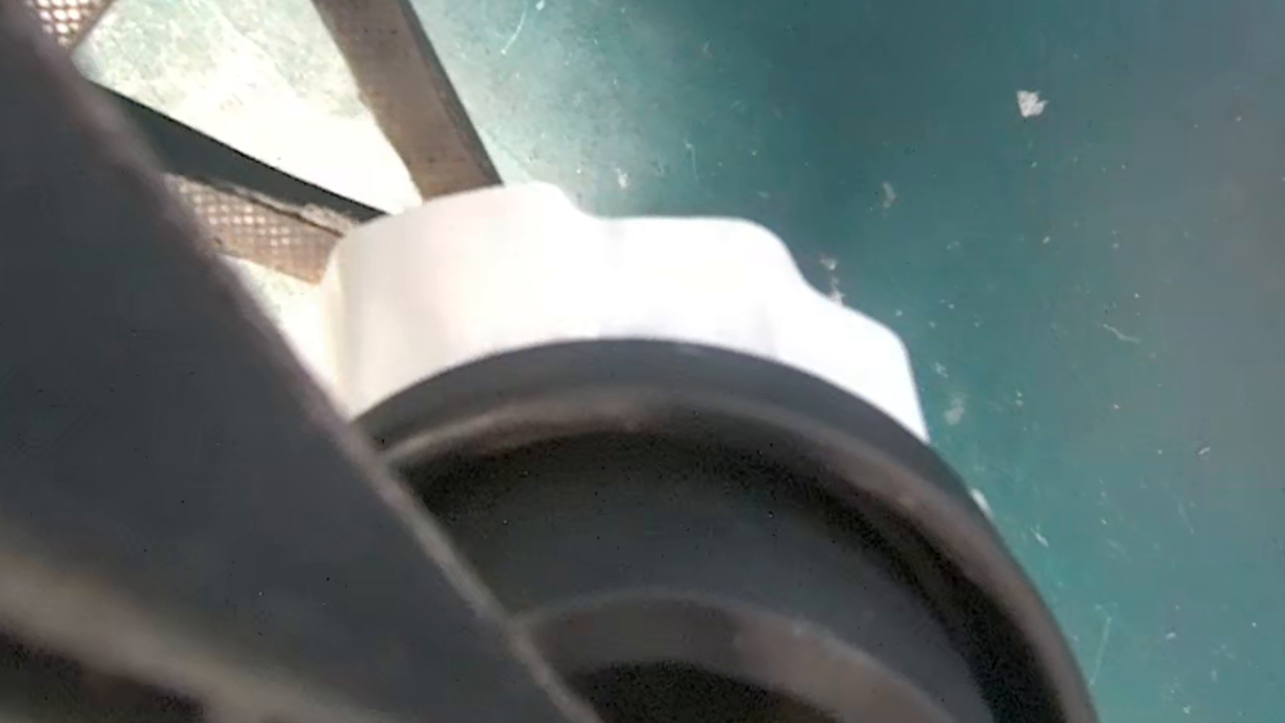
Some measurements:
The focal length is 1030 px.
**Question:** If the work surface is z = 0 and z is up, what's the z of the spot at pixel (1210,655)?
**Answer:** 0 millimetres

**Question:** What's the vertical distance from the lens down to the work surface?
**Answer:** 256 millimetres

